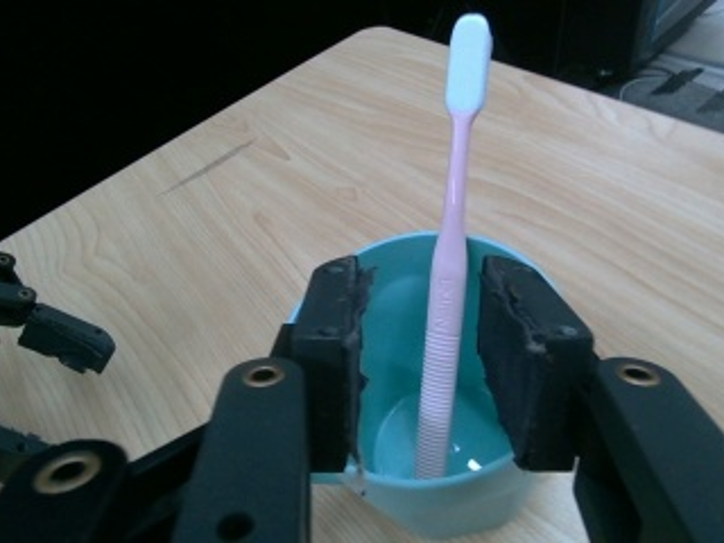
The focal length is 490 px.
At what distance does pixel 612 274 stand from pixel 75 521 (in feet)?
0.87

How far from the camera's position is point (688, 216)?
0.893 feet

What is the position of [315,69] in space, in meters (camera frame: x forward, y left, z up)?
(0.491, 0.046, 0.202)

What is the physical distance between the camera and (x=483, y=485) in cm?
12.3

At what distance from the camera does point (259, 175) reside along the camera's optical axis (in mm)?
394

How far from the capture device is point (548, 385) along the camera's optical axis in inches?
2.86

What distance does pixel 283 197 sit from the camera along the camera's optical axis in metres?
0.37

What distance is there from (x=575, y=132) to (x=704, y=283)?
0.473 feet

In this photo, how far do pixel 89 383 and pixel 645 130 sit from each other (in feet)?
1.28

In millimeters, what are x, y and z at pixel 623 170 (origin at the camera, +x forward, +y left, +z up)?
(306, -167, 64)

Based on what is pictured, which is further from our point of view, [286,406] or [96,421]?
[96,421]

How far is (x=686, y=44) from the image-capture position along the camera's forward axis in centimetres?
146.8

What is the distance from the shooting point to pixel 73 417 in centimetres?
28.3

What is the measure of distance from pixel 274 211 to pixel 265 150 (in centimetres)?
8.3

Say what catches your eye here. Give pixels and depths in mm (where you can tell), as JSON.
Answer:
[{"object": "mug", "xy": [401, 340], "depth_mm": 206}, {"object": "toothbrush", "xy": [449, 272]}]

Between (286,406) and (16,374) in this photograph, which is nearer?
(286,406)

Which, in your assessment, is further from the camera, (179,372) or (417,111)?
(417,111)

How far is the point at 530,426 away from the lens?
75 millimetres
